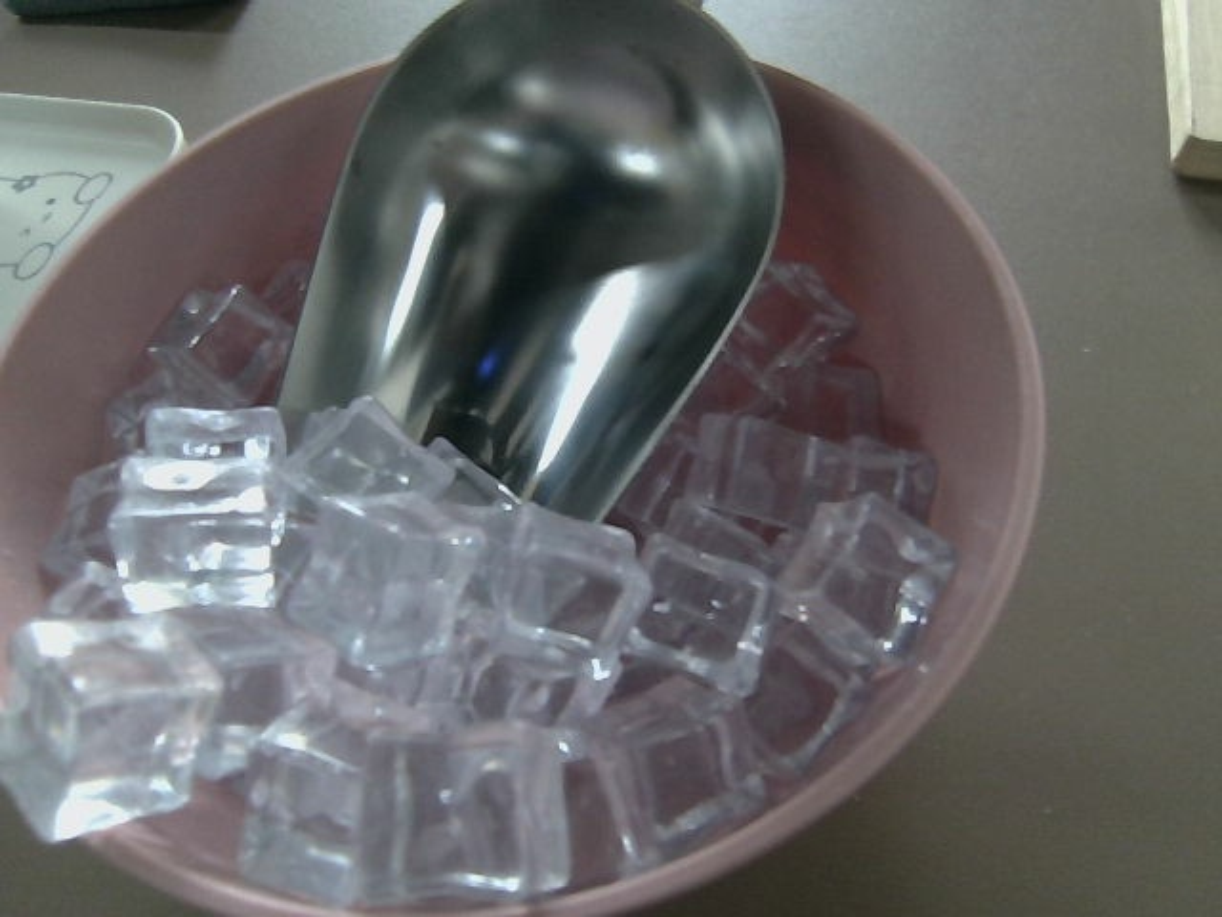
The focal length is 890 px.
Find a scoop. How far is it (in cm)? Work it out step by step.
Position in the image: (548, 237)
Opposite edges: (347, 159), (743, 299)
Apparent size = sqrt((743 - 347)^2 + (299 - 159)^2) = 420 px
Physical size: about 9.2 cm
Distance from the camera = focal length * physical size / apparent size = 890 * 9.2 / 420 = 19.5 cm
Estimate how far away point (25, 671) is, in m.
0.14
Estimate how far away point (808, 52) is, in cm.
36.7
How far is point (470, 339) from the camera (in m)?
0.19
